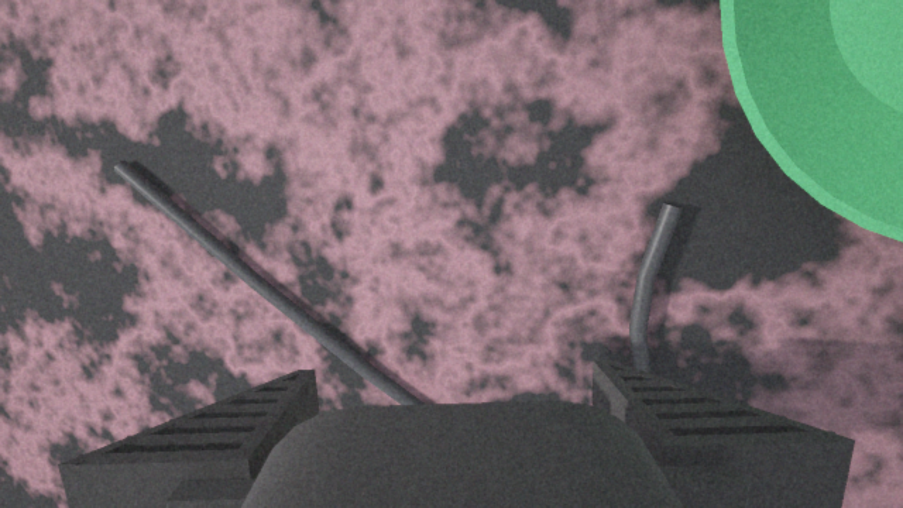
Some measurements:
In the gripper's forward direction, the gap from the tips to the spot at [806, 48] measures 0.8 inches.
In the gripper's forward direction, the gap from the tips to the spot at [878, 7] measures 0.8 inches.
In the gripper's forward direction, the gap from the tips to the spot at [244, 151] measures 2.8 inches.
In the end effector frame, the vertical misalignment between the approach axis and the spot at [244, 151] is 2.4 inches up.
